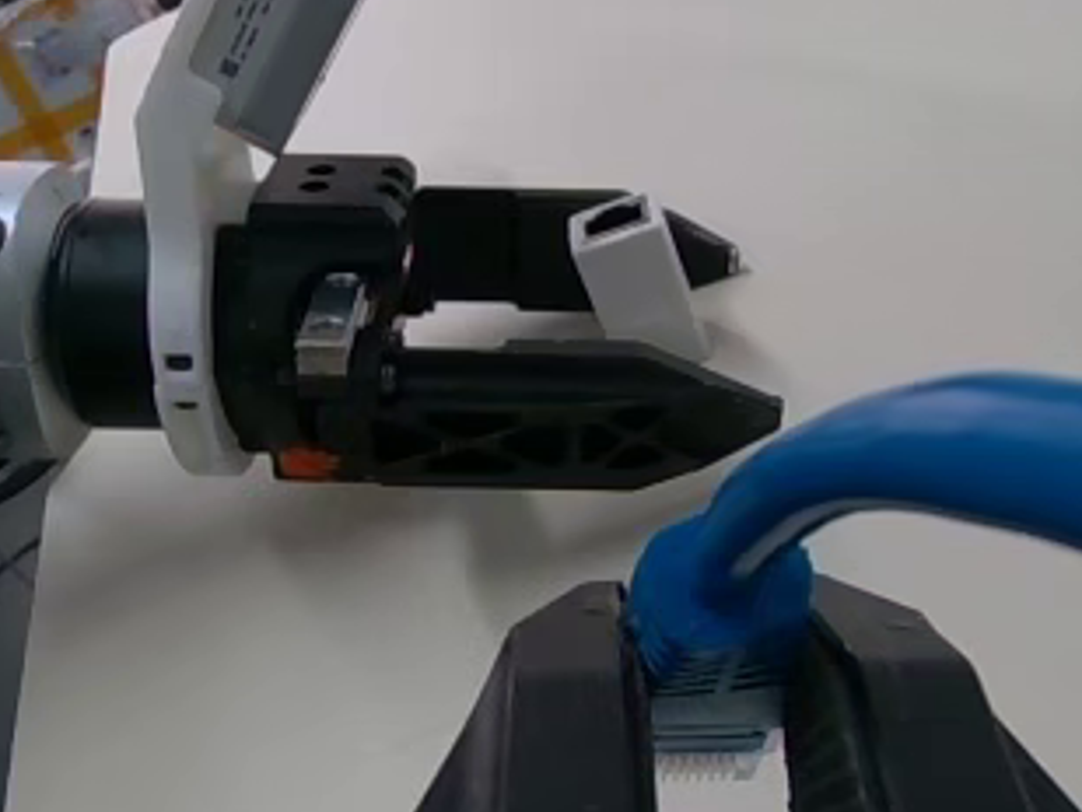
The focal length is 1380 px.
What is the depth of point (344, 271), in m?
0.257
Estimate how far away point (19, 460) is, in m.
0.288
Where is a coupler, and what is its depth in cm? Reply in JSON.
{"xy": [649, 260], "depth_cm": 27.4}
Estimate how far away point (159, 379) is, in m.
0.258
